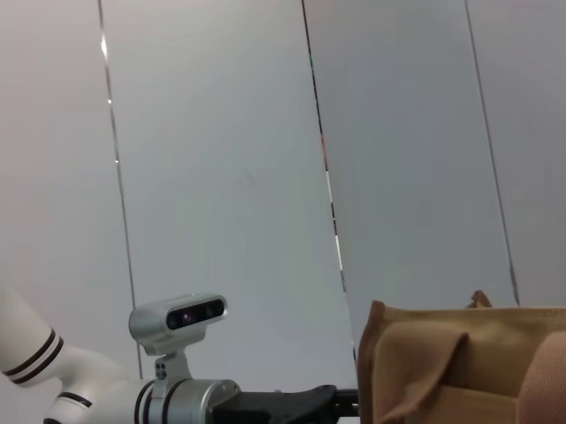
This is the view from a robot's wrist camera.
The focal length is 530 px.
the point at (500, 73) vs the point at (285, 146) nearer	point at (500, 73)
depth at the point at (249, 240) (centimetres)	98.7
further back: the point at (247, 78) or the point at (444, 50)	point at (247, 78)
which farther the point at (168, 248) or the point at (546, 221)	point at (168, 248)
